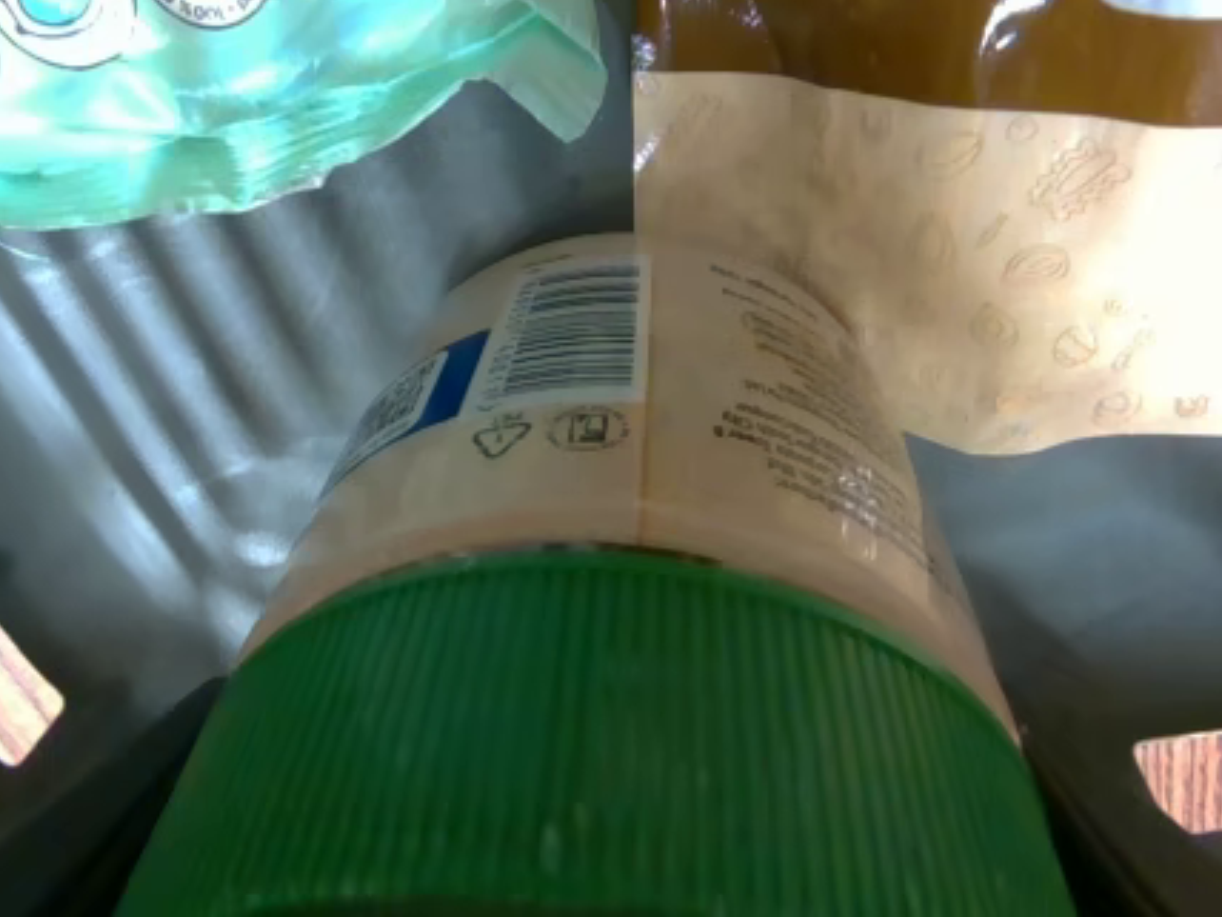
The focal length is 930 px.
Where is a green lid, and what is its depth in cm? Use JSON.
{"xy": [561, 729], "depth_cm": 5.2}
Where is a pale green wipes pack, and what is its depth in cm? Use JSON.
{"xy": [135, 49], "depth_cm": 9.1}
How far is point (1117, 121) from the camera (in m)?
0.083
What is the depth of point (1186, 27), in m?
0.077
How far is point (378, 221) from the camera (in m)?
0.116
